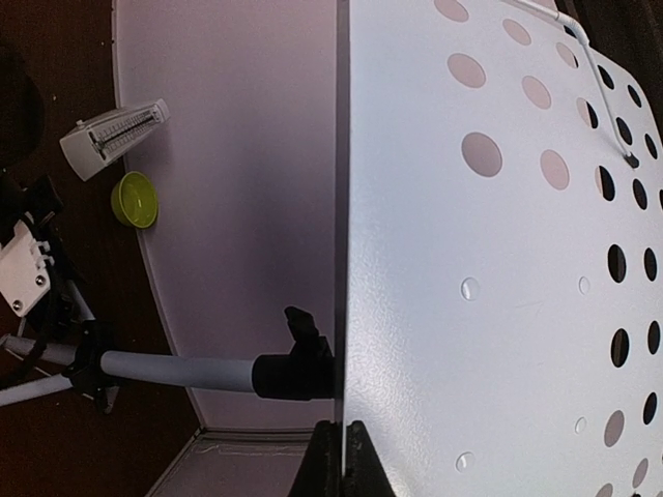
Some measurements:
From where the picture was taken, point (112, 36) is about 60.0 centimetres away.
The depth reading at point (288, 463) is 64.7 centimetres.
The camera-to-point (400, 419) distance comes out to 10.0 centimetres.
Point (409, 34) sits 13.3 centimetres from the camera.
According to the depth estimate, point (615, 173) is 15.1 centimetres from the camera.
